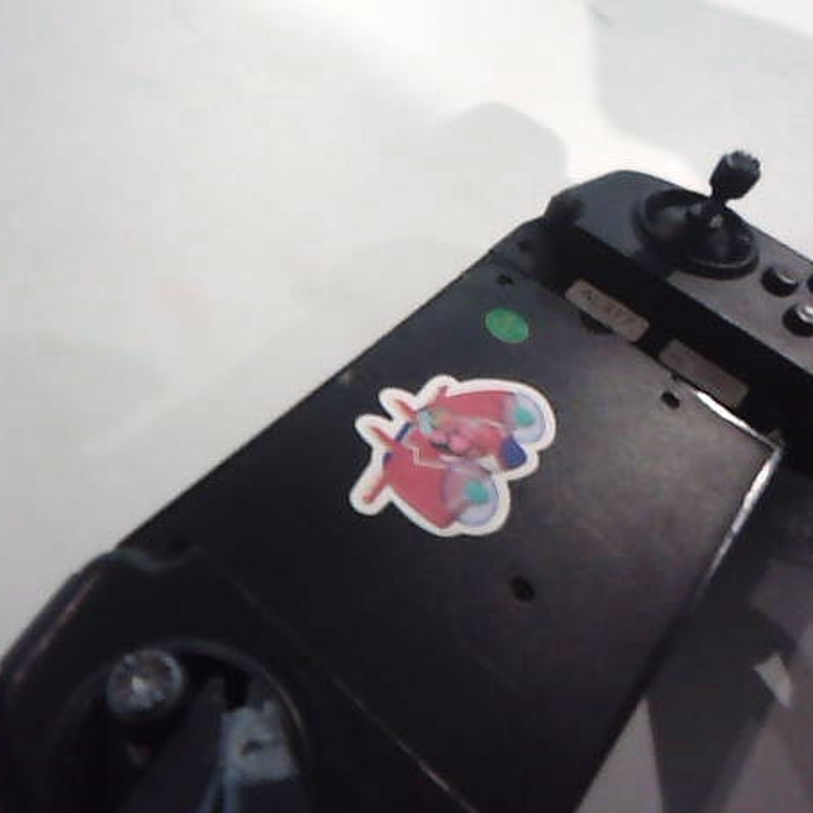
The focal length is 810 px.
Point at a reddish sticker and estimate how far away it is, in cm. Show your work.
Location: (450, 446)
Endpoints: (371, 449), (538, 463)
Apparent size = sqrt((538 - 371)^2 + (463 - 449)^2) = 168 px
Real size: about 3.5 cm
Depth = focal length * real size / apparent size = 810 * 3.5 / 168 = 16.9 cm
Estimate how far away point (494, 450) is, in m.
0.163
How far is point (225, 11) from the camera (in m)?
0.274
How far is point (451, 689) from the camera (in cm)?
13.1
